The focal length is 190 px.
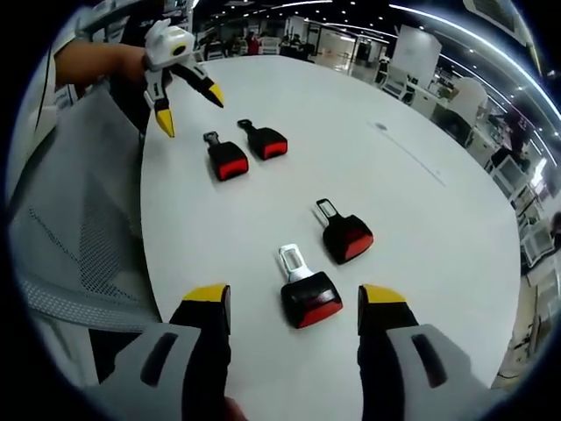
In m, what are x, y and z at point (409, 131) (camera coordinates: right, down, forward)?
(0.489, -0.314, 0.570)

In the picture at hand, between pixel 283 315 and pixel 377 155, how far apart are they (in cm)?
38.6

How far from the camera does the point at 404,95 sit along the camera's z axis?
228.0 cm

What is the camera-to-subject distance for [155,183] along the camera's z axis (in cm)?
25.8

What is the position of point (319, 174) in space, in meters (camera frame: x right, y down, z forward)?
(0.057, -0.060, 0.309)

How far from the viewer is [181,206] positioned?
0.24 meters

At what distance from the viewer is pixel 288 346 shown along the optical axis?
148mm

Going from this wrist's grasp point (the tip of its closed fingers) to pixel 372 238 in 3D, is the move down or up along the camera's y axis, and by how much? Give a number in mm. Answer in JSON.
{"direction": "up", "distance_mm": 28}

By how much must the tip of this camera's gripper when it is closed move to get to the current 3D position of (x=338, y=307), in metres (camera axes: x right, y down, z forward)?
(0.047, 0.031, 0.031)

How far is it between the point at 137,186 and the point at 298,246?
11.97 inches

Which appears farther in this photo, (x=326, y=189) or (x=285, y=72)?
(x=285, y=72)

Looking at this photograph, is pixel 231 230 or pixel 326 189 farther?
pixel 326 189

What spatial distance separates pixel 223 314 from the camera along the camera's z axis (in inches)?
3.13

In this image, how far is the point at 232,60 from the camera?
42.69 inches

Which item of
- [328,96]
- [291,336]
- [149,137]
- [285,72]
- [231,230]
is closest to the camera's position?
[291,336]

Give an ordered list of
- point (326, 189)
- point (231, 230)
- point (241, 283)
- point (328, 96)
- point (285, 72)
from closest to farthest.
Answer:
point (241, 283), point (231, 230), point (326, 189), point (328, 96), point (285, 72)

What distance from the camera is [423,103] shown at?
83.92 inches

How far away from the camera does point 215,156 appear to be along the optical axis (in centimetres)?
26.2

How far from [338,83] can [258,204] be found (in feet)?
3.09

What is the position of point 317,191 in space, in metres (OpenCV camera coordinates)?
(0.049, -0.029, 0.284)

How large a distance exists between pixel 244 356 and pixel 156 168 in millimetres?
331

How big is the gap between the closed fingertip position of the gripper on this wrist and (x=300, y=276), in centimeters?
6.2

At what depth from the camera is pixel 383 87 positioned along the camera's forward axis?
2550mm

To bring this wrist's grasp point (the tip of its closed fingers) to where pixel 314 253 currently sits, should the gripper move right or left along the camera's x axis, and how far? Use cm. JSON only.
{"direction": "right", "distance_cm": 3.0}

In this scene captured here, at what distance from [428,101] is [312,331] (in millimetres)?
3635

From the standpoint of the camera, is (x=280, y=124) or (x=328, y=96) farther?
(x=328, y=96)

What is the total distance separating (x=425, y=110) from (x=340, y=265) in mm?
3538
